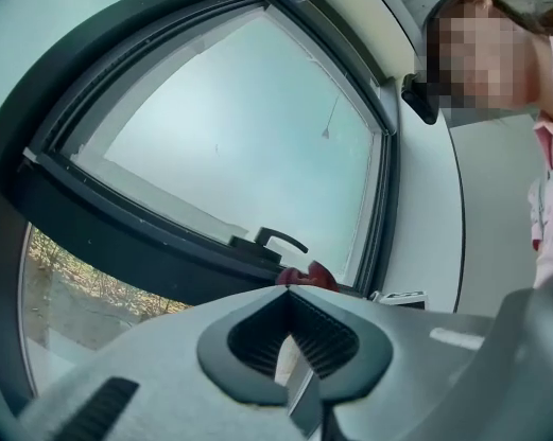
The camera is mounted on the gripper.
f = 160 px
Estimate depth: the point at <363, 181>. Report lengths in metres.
0.612 m
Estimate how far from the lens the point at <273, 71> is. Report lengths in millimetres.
360 mm
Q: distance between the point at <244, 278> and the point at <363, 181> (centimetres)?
60.3 cm
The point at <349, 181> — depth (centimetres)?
55.5 cm
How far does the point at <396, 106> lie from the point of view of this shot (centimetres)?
68.4 cm
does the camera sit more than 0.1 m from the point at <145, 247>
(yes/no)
yes
